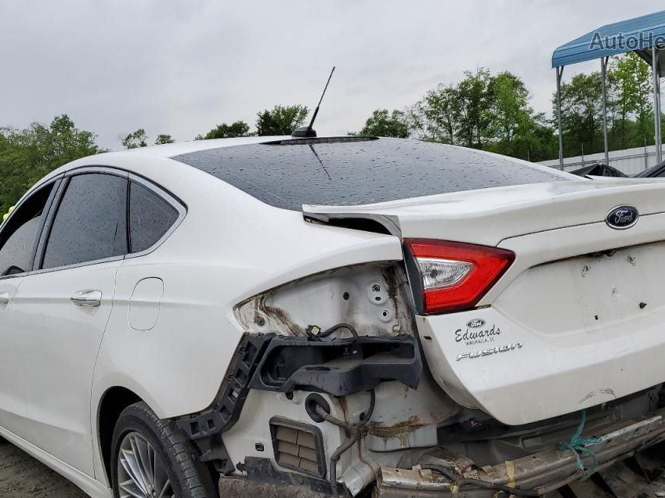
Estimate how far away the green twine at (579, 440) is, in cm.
228.3
